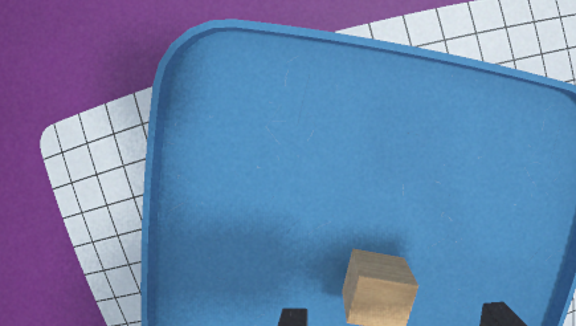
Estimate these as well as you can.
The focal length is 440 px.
Which has more distance from the camera: the tray located at (338,180) or the block located at (379,290)? The tray is further away.
Pixel (314,212) and the tray located at (338,180): distance, in cm? No need to be exact. About 2 cm, straight-line.
For this image, determine the depth of pixel (339,176). [cm] No need to be exact. I'd say 23 cm.
Looking at this photo, what's the depth of pixel (89,166), in cm? No need to be exact. Close to 24 cm.
